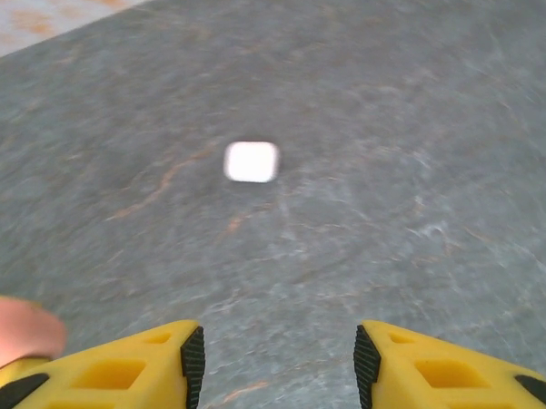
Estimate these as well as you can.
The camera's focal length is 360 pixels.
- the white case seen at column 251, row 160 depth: 384 millimetres
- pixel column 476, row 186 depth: 321 millimetres
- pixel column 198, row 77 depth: 455 millimetres
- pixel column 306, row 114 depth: 393 millimetres
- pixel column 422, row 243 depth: 329 millimetres
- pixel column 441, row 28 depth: 356 millimetres
